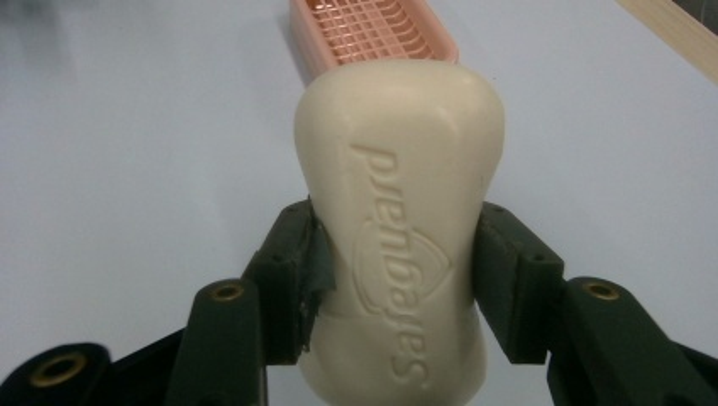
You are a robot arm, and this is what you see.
shallower of the spot at pixel (574, 347) and the spot at pixel (639, 217):
the spot at pixel (574, 347)
less depth (the spot at pixel (226, 256) vs the spot at pixel (26, 98)):
the spot at pixel (226, 256)
the spot at pixel (92, 254) vs the soap dish at (368, 32) farther:
the soap dish at (368, 32)
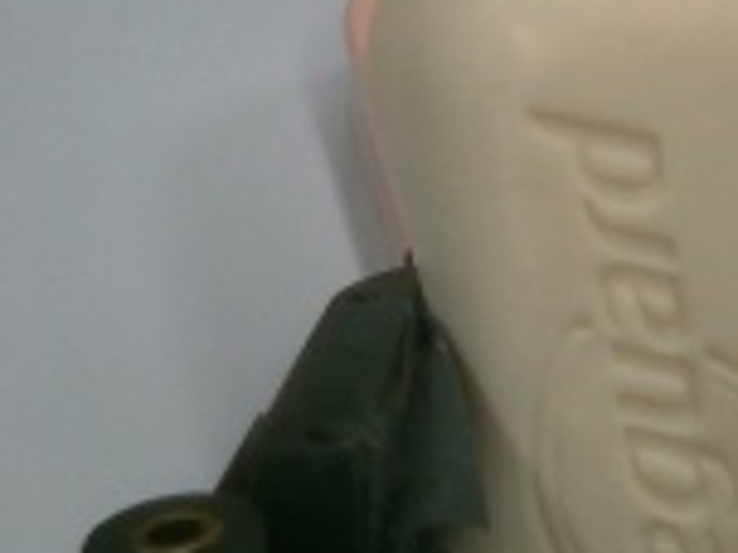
shallower of the spot at pixel (12, 118) and the spot at pixel (541, 526):
the spot at pixel (541, 526)
less depth (the soap bar at (691, 298) vs the spot at pixel (12, 254)):
the soap bar at (691, 298)
the spot at pixel (254, 191) vs the spot at pixel (706, 60) farther:
the spot at pixel (254, 191)
